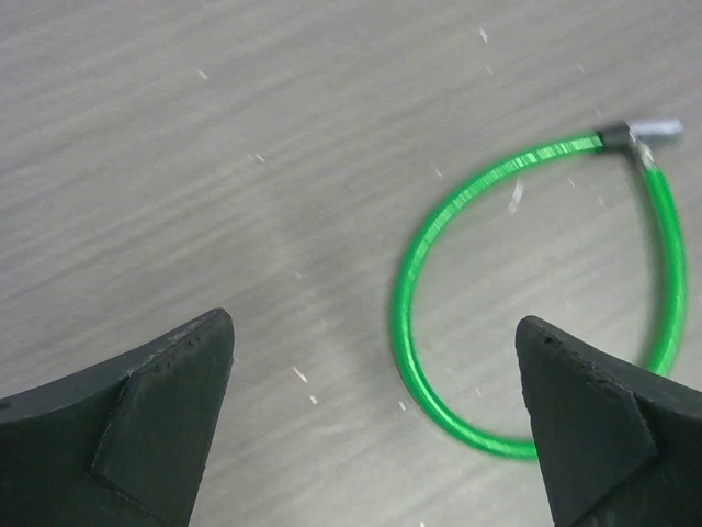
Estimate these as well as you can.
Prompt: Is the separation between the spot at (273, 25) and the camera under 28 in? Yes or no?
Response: Yes

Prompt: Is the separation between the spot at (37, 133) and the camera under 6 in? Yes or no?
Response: No

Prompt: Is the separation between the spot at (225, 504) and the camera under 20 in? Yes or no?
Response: Yes

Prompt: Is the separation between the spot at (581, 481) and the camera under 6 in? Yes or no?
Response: Yes

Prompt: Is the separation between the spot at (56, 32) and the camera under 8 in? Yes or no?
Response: No

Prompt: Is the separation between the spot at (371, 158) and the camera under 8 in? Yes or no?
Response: No

